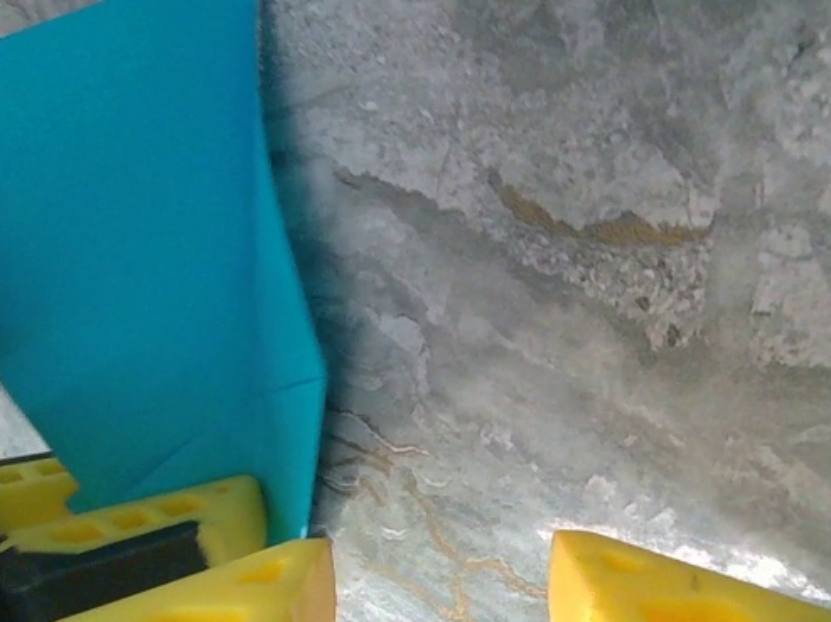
1. distance left right from fingers to the blue paper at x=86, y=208?
[1] left by 3.1 in
[2] right by 3.1 in
[1]
2. find the forward offset of the blue paper from the fingertips along the approach axis
[1] 4.7 in
[2] 3.0 in
[2]
3. Up or down, and how much, to bring the fingers in line with the blue paper in the wrist camera picture?
[1] down by 1.2 in
[2] up by 1.2 in
[2]
